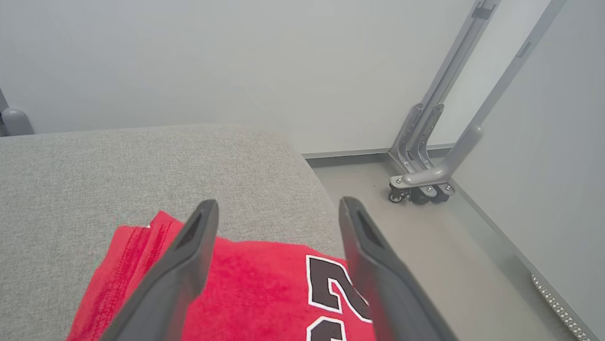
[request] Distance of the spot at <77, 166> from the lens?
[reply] ~26.8 centimetres
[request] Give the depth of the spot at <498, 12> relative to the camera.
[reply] ~65.7 centimetres
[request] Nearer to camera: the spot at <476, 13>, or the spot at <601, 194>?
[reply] the spot at <601, 194>
